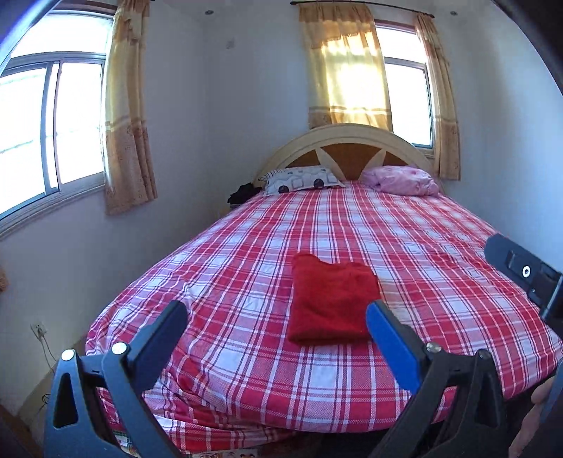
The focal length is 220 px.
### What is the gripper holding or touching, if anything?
It isn't holding anything.

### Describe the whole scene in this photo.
A bedroom has a large bed with a checked cover and an arched headboard, with pillows at the far end and a folded red cloth item lying on top. Windows with pale gold curtains let in daylight on the left and far walls. Dark robotic gripper parts with blue areas show at the bottom and right edges.

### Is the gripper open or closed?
The gripper is open.

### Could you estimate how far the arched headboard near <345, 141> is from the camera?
Close to 171.9 cm.

